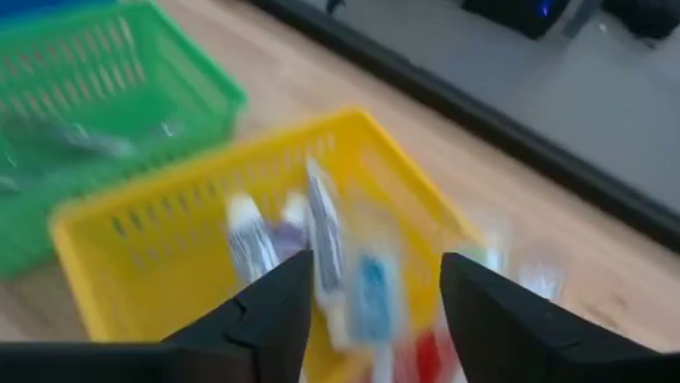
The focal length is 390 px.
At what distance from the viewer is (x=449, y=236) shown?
189 millimetres

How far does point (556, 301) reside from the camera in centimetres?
23.3

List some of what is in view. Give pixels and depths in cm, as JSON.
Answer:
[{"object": "blue-and-white toothbrush", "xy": [371, 296], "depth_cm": 13.3}]

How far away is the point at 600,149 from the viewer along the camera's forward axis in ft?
5.422

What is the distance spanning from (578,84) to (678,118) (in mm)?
522

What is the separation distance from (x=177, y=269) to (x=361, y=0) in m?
2.053

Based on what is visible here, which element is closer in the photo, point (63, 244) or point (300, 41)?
point (63, 244)

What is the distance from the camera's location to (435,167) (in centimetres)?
28.1

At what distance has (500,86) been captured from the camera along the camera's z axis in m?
1.775

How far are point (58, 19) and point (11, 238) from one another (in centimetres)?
12.7

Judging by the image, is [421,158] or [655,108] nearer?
[421,158]

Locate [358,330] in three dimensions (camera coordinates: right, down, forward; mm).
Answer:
(6, 47, 131)

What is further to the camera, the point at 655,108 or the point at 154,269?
the point at 655,108

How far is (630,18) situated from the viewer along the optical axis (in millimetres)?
2288

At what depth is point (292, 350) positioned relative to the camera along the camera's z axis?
0.081 m

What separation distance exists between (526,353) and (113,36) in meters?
0.272

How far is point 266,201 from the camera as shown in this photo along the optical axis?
0.693 ft

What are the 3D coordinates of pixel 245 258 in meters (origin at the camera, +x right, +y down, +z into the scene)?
(-0.040, 0.029, 0.169)
